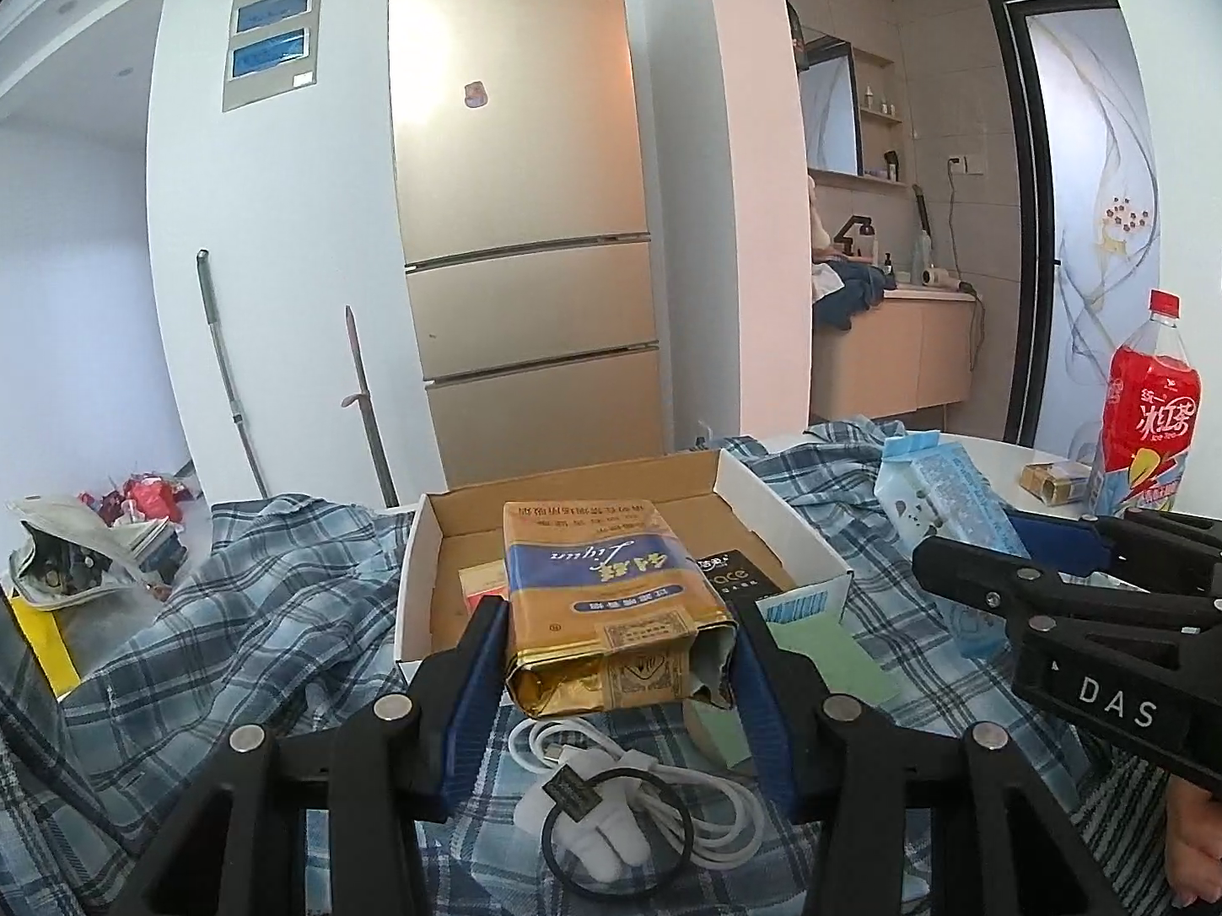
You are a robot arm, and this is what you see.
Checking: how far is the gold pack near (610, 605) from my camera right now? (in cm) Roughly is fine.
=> 11 cm.
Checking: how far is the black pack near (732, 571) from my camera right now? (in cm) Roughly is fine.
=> 30 cm.
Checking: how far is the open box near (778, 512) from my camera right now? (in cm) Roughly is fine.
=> 34 cm.
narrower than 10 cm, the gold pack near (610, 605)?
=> Yep.
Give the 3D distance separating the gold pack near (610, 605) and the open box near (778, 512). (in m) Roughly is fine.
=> 0.25 m.
